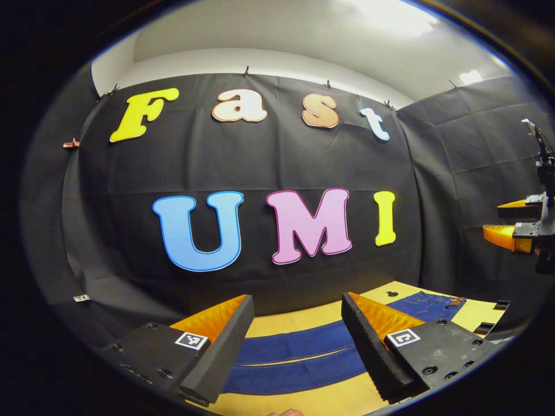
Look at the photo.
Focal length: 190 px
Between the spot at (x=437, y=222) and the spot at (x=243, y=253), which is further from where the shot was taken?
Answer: spot at (x=437, y=222)
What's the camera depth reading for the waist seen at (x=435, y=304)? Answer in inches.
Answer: 18.7
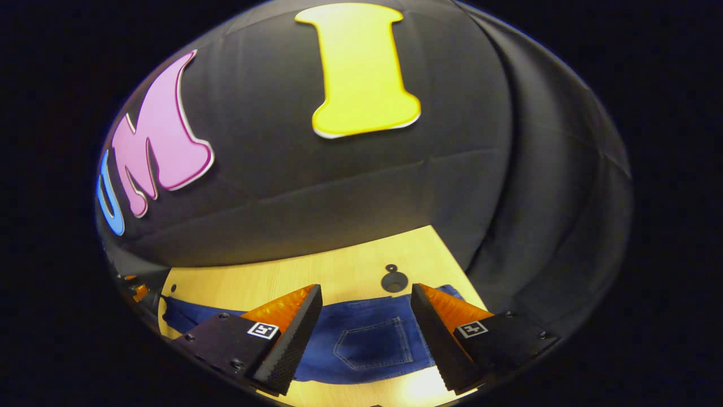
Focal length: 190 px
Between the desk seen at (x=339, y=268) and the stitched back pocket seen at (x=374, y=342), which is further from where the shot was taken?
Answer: desk
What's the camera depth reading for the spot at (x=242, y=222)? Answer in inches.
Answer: 10.8
